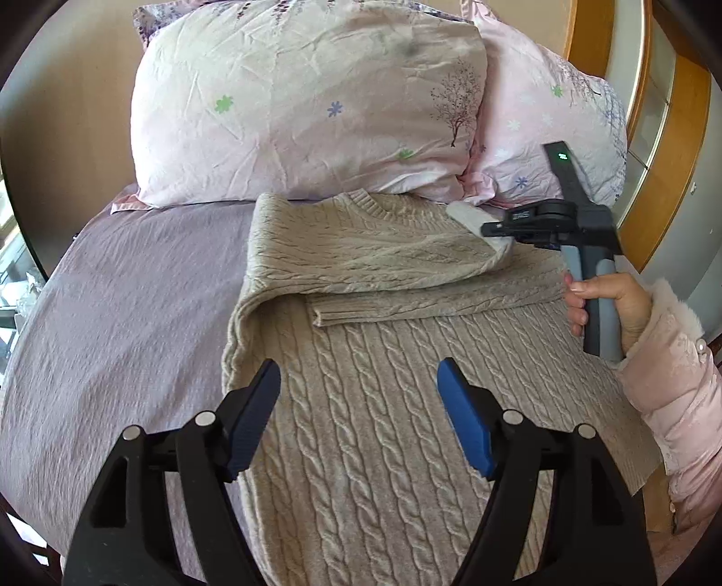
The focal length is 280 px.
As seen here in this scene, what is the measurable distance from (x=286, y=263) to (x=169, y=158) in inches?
9.51

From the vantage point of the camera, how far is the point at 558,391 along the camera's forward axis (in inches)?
7.81

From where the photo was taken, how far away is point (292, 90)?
24.8cm

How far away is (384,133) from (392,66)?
0.095 m

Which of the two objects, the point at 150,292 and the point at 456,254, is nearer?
the point at 150,292

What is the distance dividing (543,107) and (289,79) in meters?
0.403

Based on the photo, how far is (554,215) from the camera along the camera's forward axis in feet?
0.639

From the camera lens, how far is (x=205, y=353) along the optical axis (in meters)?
0.190

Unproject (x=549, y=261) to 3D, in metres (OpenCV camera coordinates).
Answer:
(0.284, -0.052, 0.344)

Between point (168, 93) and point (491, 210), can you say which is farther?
point (491, 210)

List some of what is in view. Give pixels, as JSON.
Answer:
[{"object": "beige cable-knit sweater", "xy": [384, 406]}]

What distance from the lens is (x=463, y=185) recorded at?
427 mm

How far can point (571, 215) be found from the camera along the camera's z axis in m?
0.185

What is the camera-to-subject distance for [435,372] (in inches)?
7.96

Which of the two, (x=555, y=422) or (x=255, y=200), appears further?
(x=255, y=200)

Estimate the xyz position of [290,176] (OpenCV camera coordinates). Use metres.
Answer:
(-0.086, -0.148, 0.315)

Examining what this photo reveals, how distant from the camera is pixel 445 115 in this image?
326 mm

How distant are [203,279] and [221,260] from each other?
0.097ft
